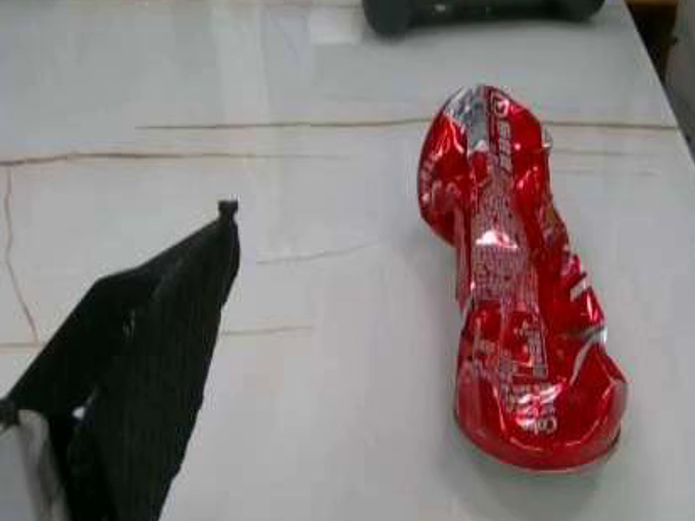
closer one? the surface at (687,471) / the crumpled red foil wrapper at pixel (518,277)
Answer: surface at (687,471)
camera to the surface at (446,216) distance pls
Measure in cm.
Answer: 20.4
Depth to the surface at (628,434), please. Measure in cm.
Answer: 15.5
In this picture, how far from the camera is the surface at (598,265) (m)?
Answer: 0.206
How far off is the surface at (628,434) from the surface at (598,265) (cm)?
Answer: 6.5
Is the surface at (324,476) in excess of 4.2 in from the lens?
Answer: Yes.
